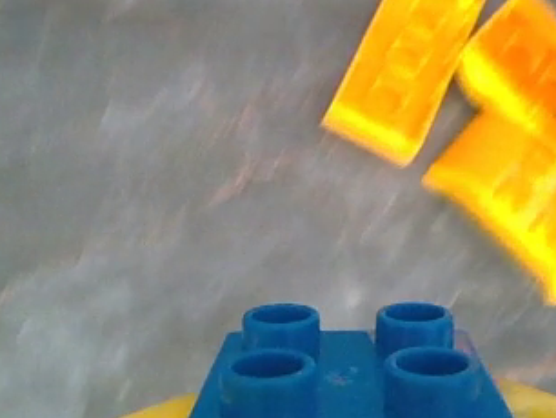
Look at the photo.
(1) Which is the more distant of the point at [97, 375] and the point at [268, 355]?
1) the point at [97, 375] 2) the point at [268, 355]
Solution: 1
(2) Guess how far the table at [17, 33] is from the lens.
1) 22.8 centimetres 2) 12.9 centimetres
Solution: 1
(3) From where this photo was taken, how far away is the point at [39, 393]?
1) 21.6 centimetres 2) 14.7 centimetres
Solution: 1
